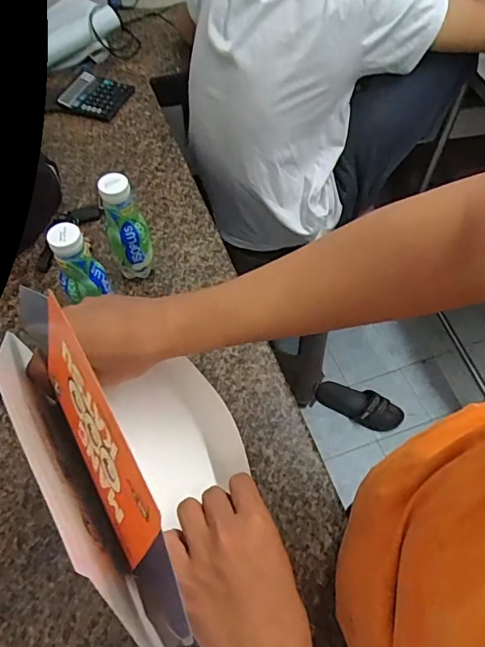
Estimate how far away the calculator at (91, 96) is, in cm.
102.5
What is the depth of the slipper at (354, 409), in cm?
149.4
